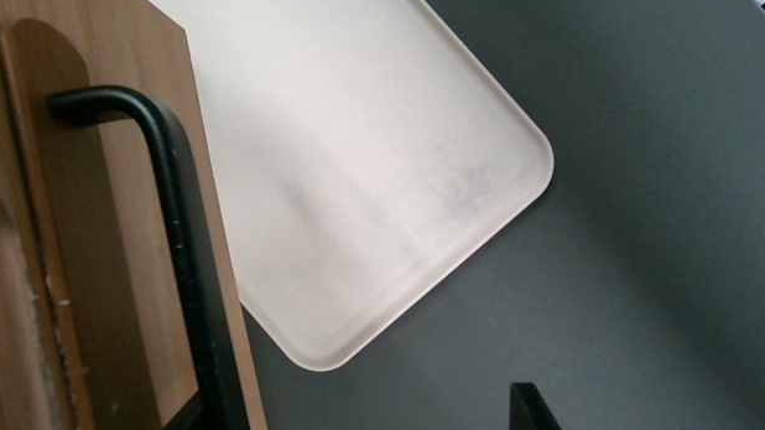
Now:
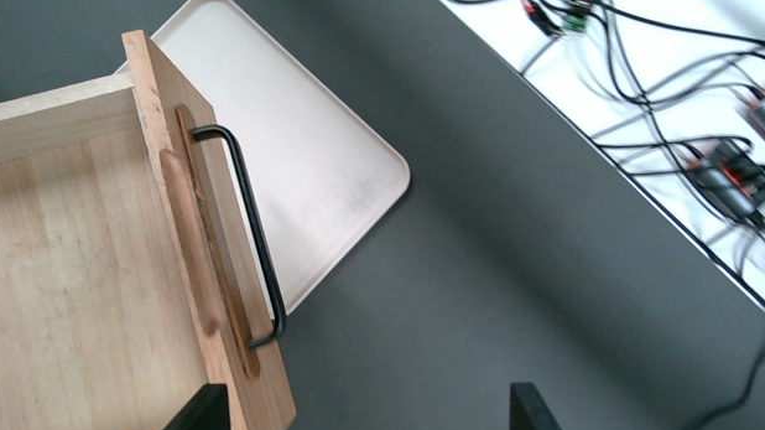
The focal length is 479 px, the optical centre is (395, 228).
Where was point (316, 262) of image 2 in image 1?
[387, 289]
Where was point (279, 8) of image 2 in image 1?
out of view
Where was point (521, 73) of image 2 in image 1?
[763, 7]
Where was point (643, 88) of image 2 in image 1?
out of view
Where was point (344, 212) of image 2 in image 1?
[439, 216]
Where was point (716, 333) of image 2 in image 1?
out of view
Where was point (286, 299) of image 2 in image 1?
[337, 339]
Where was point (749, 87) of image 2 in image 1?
out of view
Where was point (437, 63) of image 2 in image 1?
out of view
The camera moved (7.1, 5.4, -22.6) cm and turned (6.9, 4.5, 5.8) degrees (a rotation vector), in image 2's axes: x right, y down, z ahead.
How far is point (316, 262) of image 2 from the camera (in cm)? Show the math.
In image 1: (387, 289)
Lens distortion: small
Corrected for the turn = (387, 289) rotated by (-6.9, -4.5, -5.8) degrees = (358, 352)
Disparity in y = 352 - 262 = 90 px
Pixels from centre = 352 - 228 = 124 px
Depth = (focal length * move down - pixels from centre * move ahead) / disparity = (479 * 5.4 - 124 * (-22.6)) / 90 = (2586.6 - (-2802.4)) / 90 = 5389 / 90 = 59.9 cm
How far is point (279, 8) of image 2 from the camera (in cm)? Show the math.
In image 1: out of view, so can't triangulate
Depth: about 62.9 cm
